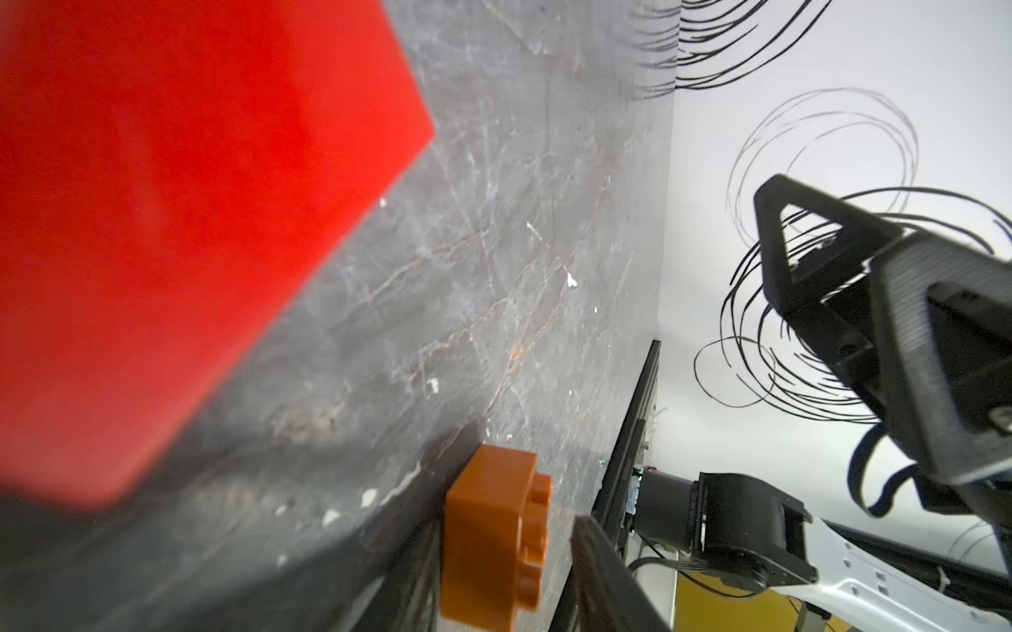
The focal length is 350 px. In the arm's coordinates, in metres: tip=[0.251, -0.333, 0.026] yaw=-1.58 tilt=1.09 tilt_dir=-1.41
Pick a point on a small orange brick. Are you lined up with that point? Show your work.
Small orange brick: pixel (493, 531)
Spot straight below the gripper: (503, 518)
Offset right in the image ≈ -0.010 m
Offset up in the image ≈ 0.008 m (measured in the arm's xy plane; from this camera angle, the point appears below the landing spot)
Image right, in the arm's axes = (cos(yaw), sin(yaw)) = (cos(-1.58), sin(-1.58)) = (-0.009, -1.000)
Image up, in the arm's axes = (-sin(yaw), cos(yaw)) = (1.000, -0.009)
Move = offset right × image right + offset up × image up = -0.010 × (-0.009, -1.000) + 0.008 × (1.000, -0.009) = (0.008, 0.010) m
New position = tip + move = (0.251, -0.333) + (0.008, 0.010) = (0.259, -0.323) m
Distance to move = √(0.008² + 0.010²) = 0.013 m
Lined up (within 0.02 m)? 0.013 < 0.02, so yes
